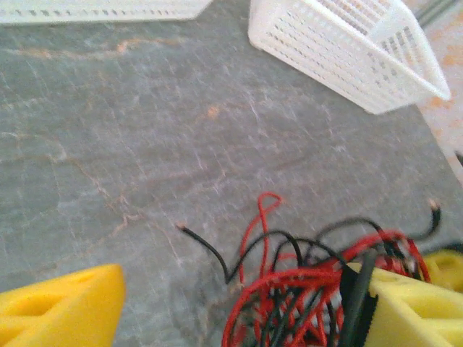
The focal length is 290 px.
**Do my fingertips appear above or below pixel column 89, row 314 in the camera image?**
Above

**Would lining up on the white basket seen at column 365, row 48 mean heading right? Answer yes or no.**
Yes

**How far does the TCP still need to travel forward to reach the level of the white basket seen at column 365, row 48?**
32.6 centimetres

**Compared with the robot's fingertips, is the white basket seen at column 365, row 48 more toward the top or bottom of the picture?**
Top

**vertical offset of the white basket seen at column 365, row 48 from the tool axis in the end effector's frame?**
5.9 centimetres up

